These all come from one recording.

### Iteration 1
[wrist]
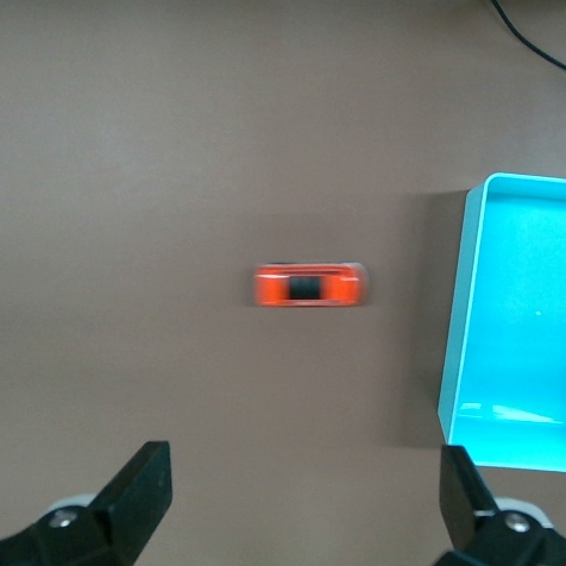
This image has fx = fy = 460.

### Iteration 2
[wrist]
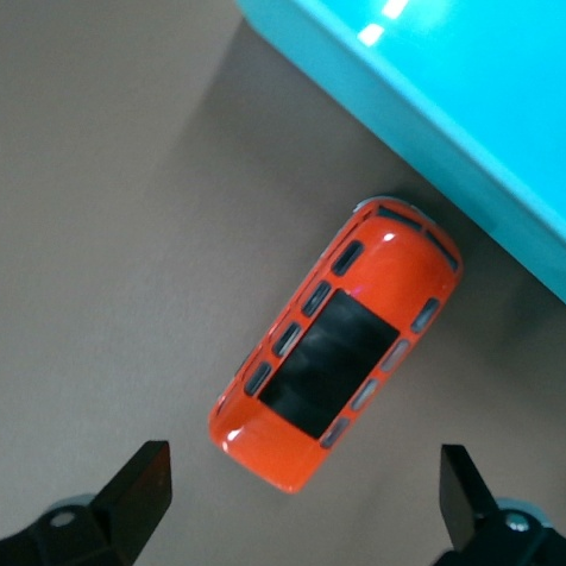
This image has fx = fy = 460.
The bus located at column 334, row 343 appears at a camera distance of 6.1 in.
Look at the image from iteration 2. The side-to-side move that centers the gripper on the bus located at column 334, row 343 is 0.4 in to the right.
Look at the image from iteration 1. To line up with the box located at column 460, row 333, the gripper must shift right.
